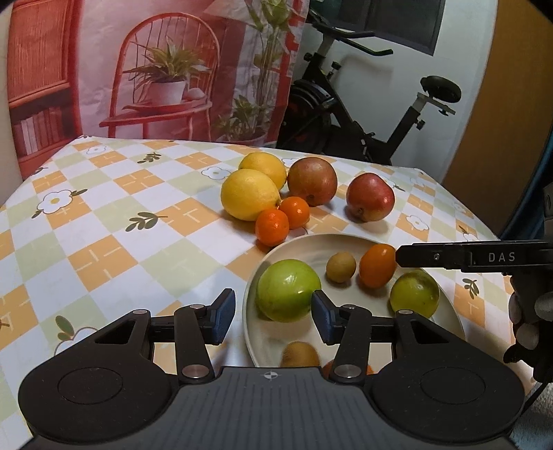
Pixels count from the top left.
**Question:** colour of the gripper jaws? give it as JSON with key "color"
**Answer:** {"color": "black"}

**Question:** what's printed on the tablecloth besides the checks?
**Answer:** flowers and leaves

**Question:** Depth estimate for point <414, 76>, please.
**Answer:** ~108.9 cm

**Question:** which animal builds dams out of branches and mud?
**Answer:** Beavers build dams out of branches and mud.

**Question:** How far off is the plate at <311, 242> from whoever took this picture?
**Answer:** ~24.3 cm

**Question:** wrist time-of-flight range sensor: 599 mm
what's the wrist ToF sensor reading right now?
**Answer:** The wrist time-of-flight sensor reads 599 mm.

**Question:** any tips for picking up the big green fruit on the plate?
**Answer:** Grip it gently around its widest part so it doesn't bruise or roll away.

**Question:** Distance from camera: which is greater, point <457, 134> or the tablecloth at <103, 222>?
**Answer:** point <457, 134>

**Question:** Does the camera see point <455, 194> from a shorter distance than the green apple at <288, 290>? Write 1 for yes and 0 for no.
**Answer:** 0

